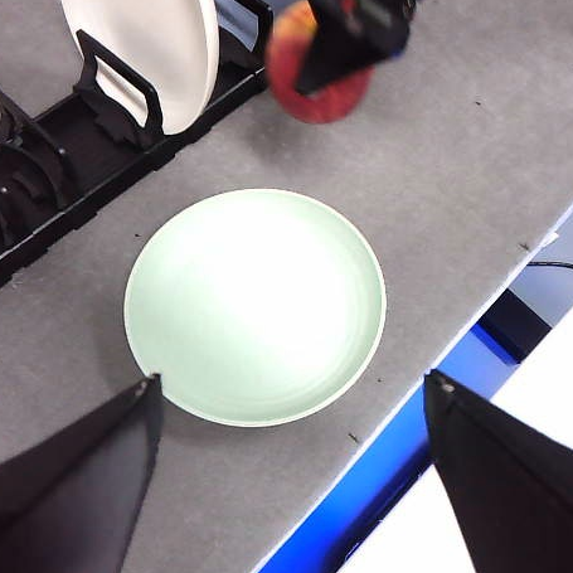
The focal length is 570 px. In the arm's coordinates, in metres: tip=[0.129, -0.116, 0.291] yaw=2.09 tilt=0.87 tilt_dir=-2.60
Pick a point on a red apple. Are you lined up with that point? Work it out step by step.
Red apple: at (325, 105)
Where the gripper would land, going straight down: (306, 529)
Gap right in the image ≈ 0.021 m
Gap up in the image ≈ 0.307 m
Image right, in the arm's axes = (cos(yaw), sin(yaw)) = (cos(2.09), sin(2.09)) = (-0.496, 0.868)
Image up, in the arm's axes = (-sin(yaw), cos(yaw)) = (-0.868, -0.496)
Move = gap right × image right + gap up × image up = 0.021 × (-0.496, 0.868) + 0.307 × (-0.868, -0.496) = (-0.277, -0.134) m
Goal = tip + move = (0.129, -0.116) + (-0.277, -0.134) = (-0.148, -0.250) m
Distance to move = √((-0.277)² + (-0.134)²) = 0.308 m
Lined up (within 0.02 m)? 0.308 ≥ 0.02, so no
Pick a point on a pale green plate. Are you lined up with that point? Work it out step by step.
Pale green plate: at (256, 305)
Where the gripper would land, going straight down: (306, 529)
Gap right in the image ≈ -0.038 m
Gap up in the image ≈ 0.162 m
Image right, in the arm's axes = (cos(yaw), sin(yaw)) = (cos(2.09), sin(2.09)) = (-0.496, 0.868)
Image up, in the arm's axes = (-sin(yaw), cos(yaw)) = (-0.868, -0.496)
Move = gap right × image right + gap up × image up = -0.038 × (-0.496, 0.868) + 0.162 × (-0.868, -0.496) = (-0.122, -0.113) m
Goal = tip + move = (0.129, -0.116) + (-0.122, -0.113) = (0.007, -0.229) m
Distance to move = √((-0.122)² + (-0.113)²) = 0.166 m
Lined up (within 0.02 m)? 0.166 ≥ 0.02, so no
